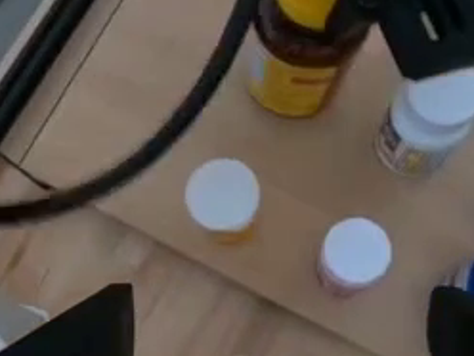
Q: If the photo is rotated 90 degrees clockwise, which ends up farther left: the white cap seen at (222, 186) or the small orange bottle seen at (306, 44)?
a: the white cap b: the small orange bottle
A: a
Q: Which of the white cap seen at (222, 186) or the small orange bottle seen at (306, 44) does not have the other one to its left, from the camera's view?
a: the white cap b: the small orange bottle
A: a
